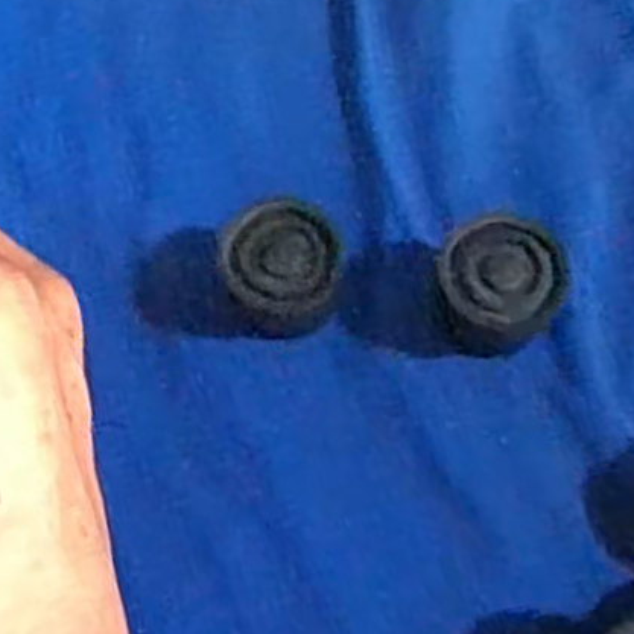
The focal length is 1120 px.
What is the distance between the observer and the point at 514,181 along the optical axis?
349mm

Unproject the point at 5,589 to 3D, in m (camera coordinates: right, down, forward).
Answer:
(-0.063, 0.054, 0.226)

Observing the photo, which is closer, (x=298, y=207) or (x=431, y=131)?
(x=298, y=207)

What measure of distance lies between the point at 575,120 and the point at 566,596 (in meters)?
0.147

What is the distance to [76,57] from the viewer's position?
382 mm

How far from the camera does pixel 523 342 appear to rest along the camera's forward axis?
33.3cm

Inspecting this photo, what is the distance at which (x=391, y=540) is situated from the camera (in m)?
0.316

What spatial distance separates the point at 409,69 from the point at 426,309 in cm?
8.5

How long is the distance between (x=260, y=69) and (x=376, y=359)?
111mm

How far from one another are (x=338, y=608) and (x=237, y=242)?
104 mm

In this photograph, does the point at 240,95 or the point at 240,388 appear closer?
the point at 240,388

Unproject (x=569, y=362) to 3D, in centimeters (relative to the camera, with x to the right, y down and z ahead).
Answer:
(7.4, 1.3, 33.1)

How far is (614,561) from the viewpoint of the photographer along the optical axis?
1.026 feet

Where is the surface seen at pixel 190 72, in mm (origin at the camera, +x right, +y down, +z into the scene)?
(-43, -84, 377)

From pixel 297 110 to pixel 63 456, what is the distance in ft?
0.554

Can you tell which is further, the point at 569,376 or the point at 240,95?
the point at 240,95

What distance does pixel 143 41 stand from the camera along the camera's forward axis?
0.383 m

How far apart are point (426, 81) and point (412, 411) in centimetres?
11.0

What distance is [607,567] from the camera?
1.024ft

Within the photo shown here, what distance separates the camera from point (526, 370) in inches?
13.03

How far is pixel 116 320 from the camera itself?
339 mm
